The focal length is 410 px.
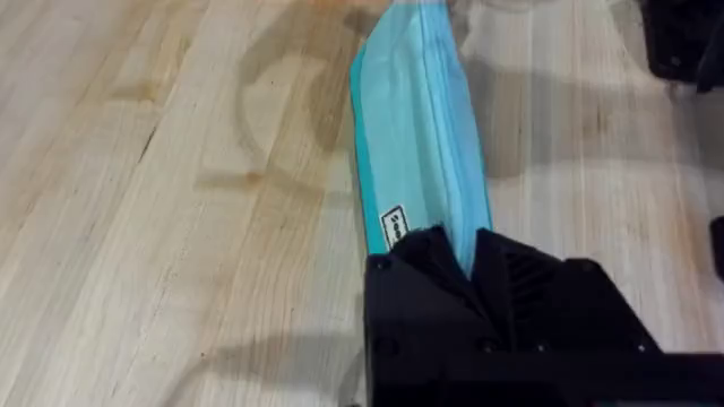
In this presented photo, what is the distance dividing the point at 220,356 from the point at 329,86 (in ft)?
0.696

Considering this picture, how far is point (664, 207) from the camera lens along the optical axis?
295 millimetres

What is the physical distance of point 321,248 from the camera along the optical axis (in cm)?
27.6

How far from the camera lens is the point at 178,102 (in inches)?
12.54

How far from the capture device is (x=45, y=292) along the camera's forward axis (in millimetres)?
260

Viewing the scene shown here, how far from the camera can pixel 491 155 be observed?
1.010 ft

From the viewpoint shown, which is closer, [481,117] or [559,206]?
[559,206]

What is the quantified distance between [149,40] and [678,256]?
1.417 feet

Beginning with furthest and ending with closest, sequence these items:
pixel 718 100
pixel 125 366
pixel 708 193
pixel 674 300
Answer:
pixel 718 100, pixel 708 193, pixel 674 300, pixel 125 366

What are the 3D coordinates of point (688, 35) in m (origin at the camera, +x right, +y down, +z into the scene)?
(0.273, -0.143, 0.341)

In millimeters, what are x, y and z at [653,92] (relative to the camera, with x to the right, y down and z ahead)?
(240, -94, 336)

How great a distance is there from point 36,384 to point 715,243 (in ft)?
1.449

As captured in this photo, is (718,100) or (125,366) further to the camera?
(718,100)

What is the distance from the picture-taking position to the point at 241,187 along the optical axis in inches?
11.50

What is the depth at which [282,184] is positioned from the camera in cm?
29.4

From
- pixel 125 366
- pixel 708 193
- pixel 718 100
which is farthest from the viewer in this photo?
pixel 718 100

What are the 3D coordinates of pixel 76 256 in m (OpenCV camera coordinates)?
(-0.185, 0.032, 0.270)

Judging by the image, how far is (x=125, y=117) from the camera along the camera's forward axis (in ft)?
1.025

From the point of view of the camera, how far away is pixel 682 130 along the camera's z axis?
1.055ft

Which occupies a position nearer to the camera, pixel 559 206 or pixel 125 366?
pixel 125 366

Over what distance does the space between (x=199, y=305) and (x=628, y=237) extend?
0.290 meters

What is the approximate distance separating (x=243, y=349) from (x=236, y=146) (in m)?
0.144

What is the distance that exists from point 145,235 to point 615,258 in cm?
31.8
